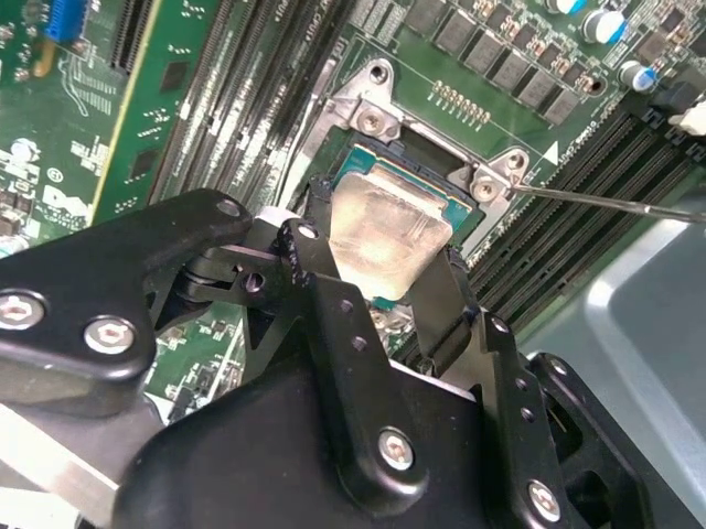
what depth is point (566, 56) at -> Around 13.2 centimeters.
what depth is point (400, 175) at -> Around 14.2 centimeters.
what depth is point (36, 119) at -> Around 14.5 centimeters.
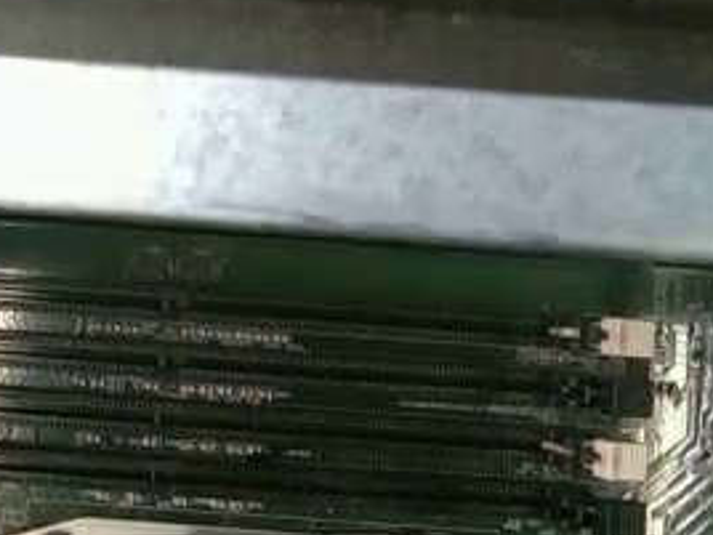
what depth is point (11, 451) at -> Around 18.7 centimeters.
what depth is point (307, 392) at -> Around 19.2 centimeters.
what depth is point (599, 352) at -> Around 18.7 centimeters.
